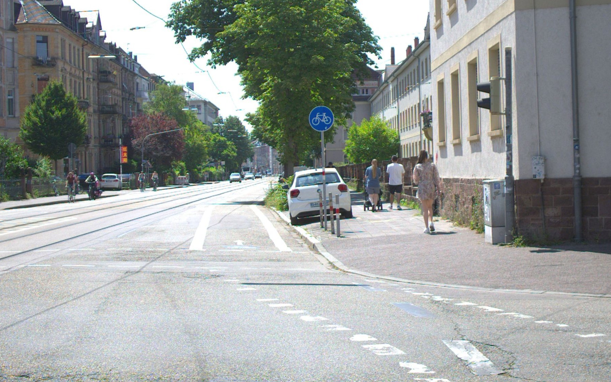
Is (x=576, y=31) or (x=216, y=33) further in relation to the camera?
(x=216, y=33)

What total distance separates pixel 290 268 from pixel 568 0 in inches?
247

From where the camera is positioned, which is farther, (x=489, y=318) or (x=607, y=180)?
(x=607, y=180)

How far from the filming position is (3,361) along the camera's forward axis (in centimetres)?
902

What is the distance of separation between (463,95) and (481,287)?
40.7 ft

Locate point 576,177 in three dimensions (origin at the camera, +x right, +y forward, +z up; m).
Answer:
(4.43, 19.08, 0.23)

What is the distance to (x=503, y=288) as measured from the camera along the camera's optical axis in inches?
601

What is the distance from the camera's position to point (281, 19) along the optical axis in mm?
46783

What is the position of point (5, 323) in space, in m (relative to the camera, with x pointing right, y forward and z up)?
(-2.90, 11.32, -1.27)

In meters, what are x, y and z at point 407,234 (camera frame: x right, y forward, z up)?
(2.08, 23.84, -0.88)

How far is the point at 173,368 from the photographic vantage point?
342 inches

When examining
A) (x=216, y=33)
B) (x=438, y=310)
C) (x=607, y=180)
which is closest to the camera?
(x=438, y=310)

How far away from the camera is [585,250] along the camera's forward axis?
59.3ft

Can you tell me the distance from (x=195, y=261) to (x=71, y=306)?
651 centimetres

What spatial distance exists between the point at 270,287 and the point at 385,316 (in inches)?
144

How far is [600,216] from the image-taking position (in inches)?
744

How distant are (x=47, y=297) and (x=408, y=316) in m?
4.53

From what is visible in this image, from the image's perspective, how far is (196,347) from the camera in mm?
9910

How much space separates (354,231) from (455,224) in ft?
7.54

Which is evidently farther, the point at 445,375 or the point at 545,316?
the point at 545,316

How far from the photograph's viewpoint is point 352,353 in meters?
9.47

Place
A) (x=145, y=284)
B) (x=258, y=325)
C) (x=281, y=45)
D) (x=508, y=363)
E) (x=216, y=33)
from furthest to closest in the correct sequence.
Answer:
(x=216, y=33) → (x=281, y=45) → (x=145, y=284) → (x=258, y=325) → (x=508, y=363)

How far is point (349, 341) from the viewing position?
10.1 meters
